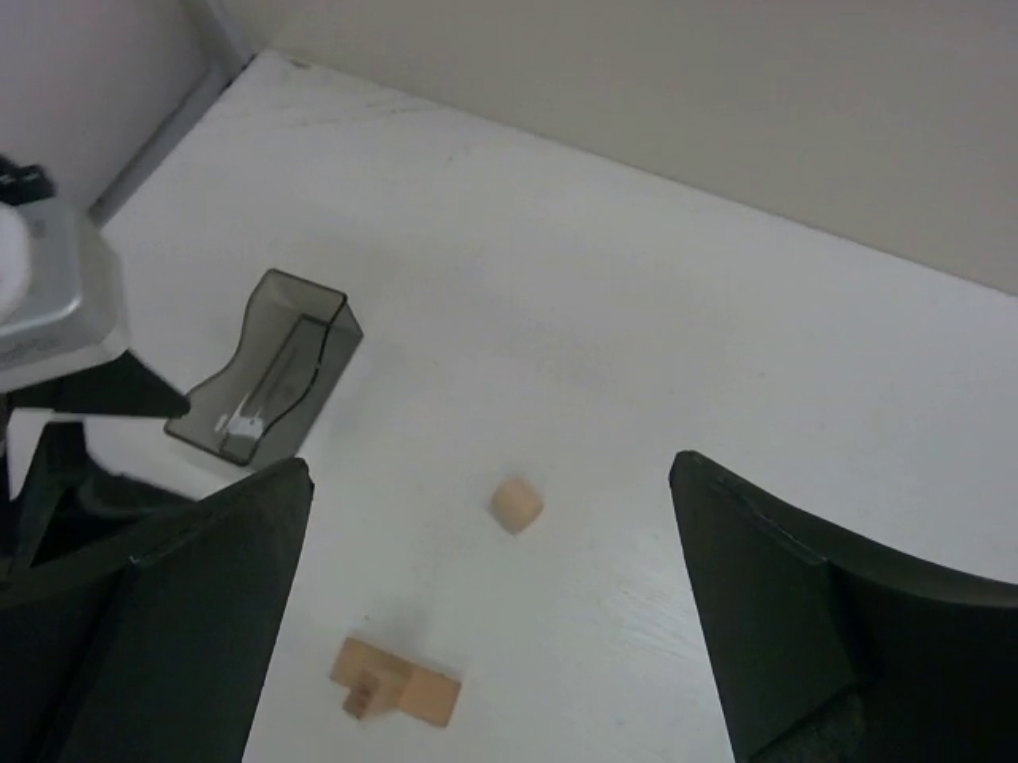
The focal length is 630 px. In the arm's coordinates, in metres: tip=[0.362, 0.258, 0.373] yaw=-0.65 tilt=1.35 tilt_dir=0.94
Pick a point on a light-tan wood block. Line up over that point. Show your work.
Light-tan wood block: at (425, 692)
Going straight down, the gripper lands at: (542, 631)
Error right in the image ≈ -0.081 m
Error up in the image ≈ -0.040 m
Image right, in the arm's axes = (cos(yaw), sin(yaw)) = (cos(-0.65), sin(-0.65)) = (0.796, -0.605)
Image up, in the arm's axes = (-sin(yaw), cos(yaw)) = (0.605, 0.796)
Move = error right * image right + error up * image up = -0.081 * (0.796, -0.605) + (-0.040) * (0.605, 0.796) = (-0.089, 0.017) m
Target = tip + move = (0.362, 0.258) + (-0.089, 0.017) = (0.273, 0.275) m
Length of the move = sqrt((-0.089)^2 + 0.017^2) = 0.091 m
Lined up before moving (within 0.02 m)? 0.091 >= 0.02, so no
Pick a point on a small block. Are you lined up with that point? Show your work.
Small block: at (517, 504)
Going straight down, the gripper lands at: (542, 631)
Error right in the image ≈ -0.015 m
Error up in the image ≈ 0.091 m
Image right, in the arm's axes = (cos(yaw), sin(yaw)) = (cos(-0.65), sin(-0.65)) = (0.796, -0.605)
Image up, in the arm's axes = (-sin(yaw), cos(yaw)) = (0.605, 0.796)
Move = error right * image right + error up * image up = -0.015 * (0.796, -0.605) + 0.091 * (0.605, 0.796) = (0.043, 0.082) m
Target = tip + move = (0.362, 0.258) + (0.043, 0.082) = (0.405, 0.340) m
Length of the move = sqrt(0.043^2 + 0.082^2) = 0.093 m
Lined up (within 0.02 m)? 0.093 >= 0.02, so no
